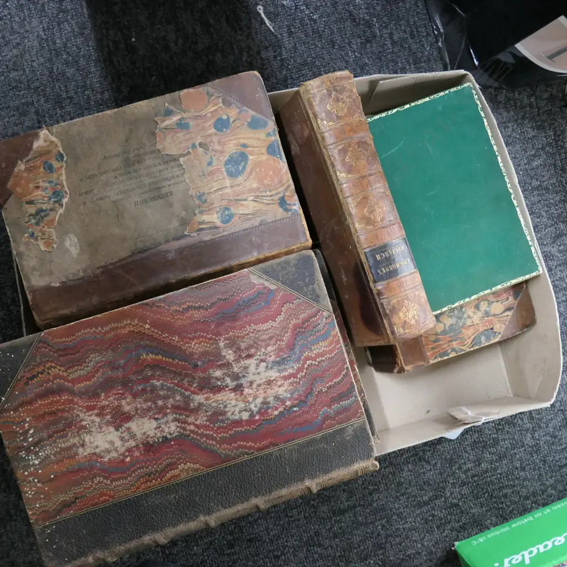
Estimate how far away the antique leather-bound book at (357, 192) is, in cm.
60.7
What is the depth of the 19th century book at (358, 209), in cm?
60.7
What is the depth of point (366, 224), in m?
0.586
